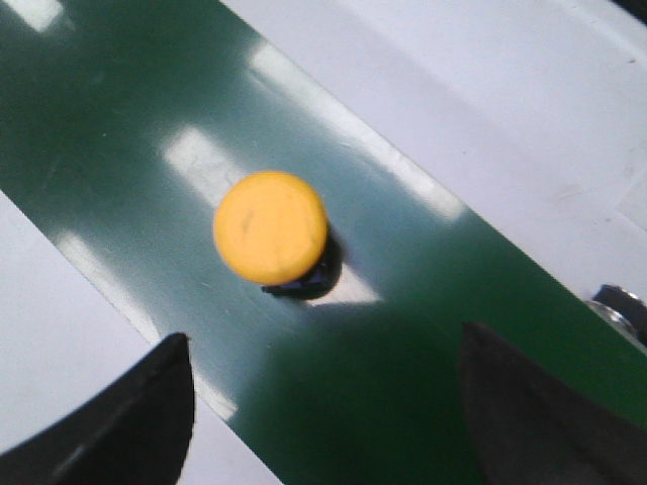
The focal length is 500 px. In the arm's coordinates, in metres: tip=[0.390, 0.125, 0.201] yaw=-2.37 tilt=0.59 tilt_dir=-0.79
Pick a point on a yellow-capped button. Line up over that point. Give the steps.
Yellow-capped button: pixel (270, 222)
Spot straight below the gripper: (334, 357)
Offset right in the image ~ -0.015 m
Offset up in the image ~ 0.036 m
Image right, in the arm's axes = (cos(yaw), sin(yaw)) = (cos(-2.37), sin(-2.37)) = (-0.717, -0.697)
Image up, in the arm's axes = (-sin(yaw), cos(yaw)) = (0.697, -0.717)
Move = offset right * image right + offset up * image up = -0.015 * (-0.717, -0.697) + 0.036 * (0.697, -0.717) = (0.036, -0.015) m
Target = tip + move = (0.390, 0.125) + (0.036, -0.015) = (0.426, 0.110) m
Distance to move = sqrt(0.036**2 + (-0.015)**2) = 0.039 m
Lined up before the move (within 0.02 m)? 0.039 >= 0.02, so no
